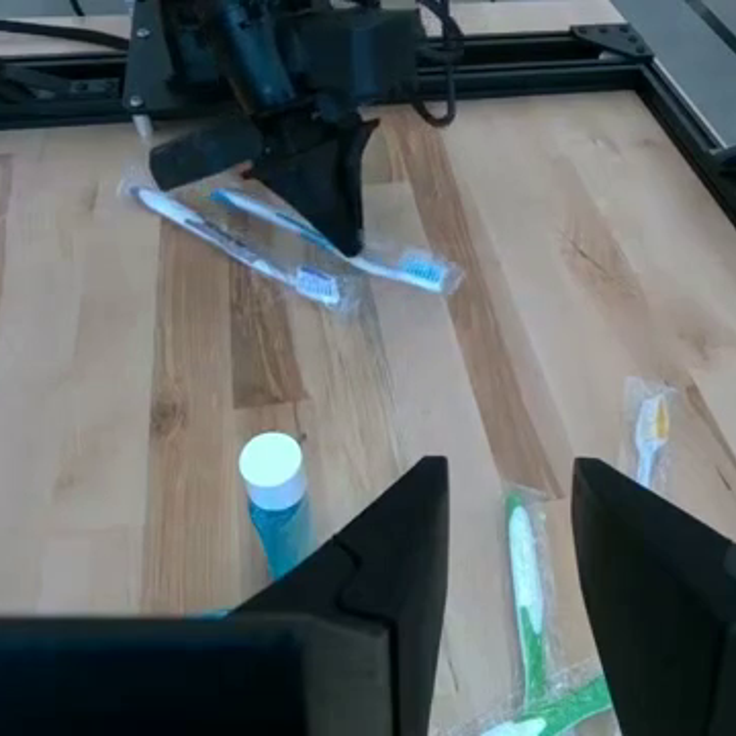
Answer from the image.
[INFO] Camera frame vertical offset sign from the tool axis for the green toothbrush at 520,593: Down
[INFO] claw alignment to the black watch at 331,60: Not in frame
